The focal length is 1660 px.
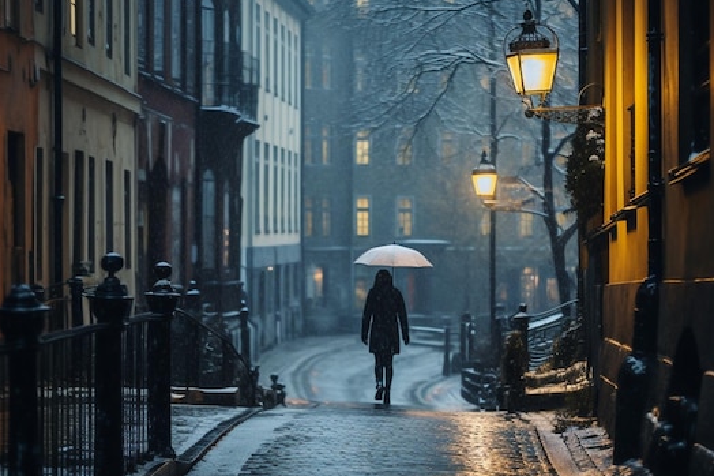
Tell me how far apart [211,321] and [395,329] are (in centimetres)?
965

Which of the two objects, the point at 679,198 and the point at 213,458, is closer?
the point at 679,198

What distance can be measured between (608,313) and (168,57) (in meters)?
21.7

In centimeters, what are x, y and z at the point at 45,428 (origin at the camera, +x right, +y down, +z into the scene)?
(-151, 93, 812)

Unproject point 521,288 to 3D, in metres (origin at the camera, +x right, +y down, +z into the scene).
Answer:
(7.60, 2.33, 76.98)

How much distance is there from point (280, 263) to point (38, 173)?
38.4 m

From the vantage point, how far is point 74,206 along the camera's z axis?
25379mm

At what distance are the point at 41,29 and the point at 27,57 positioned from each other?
54.5 inches

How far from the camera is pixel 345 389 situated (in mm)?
45608

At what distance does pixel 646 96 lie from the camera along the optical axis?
39.8 feet

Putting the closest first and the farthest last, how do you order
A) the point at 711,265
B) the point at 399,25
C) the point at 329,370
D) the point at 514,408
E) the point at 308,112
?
the point at 711,265
the point at 514,408
the point at 399,25
the point at 329,370
the point at 308,112

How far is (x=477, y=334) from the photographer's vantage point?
58346mm

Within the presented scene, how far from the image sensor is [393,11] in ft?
114

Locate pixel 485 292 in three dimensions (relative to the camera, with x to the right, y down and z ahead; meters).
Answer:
(5.92, 2.51, 76.50)

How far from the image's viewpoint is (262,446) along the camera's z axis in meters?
13.2

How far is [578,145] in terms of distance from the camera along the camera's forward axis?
59.1 ft

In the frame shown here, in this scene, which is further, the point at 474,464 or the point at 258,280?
the point at 258,280

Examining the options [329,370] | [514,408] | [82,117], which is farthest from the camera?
[329,370]

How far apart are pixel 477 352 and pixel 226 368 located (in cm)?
1871

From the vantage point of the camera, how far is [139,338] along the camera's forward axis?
35.5 feet

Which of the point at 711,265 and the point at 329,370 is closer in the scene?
the point at 711,265

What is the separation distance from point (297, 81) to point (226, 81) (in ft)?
85.8

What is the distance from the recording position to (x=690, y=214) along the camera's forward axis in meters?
10.1
